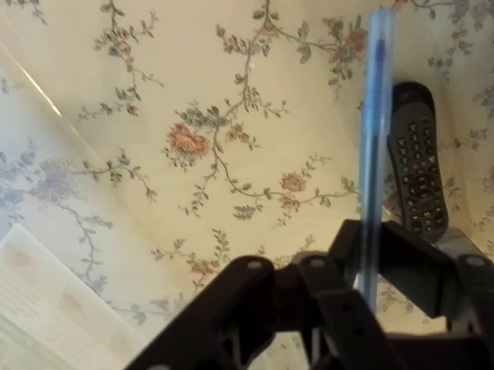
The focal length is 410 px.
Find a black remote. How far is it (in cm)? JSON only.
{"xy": [413, 132], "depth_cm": 38.6}
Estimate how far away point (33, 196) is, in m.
0.356
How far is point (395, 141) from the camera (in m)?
0.388
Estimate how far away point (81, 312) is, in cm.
29.7
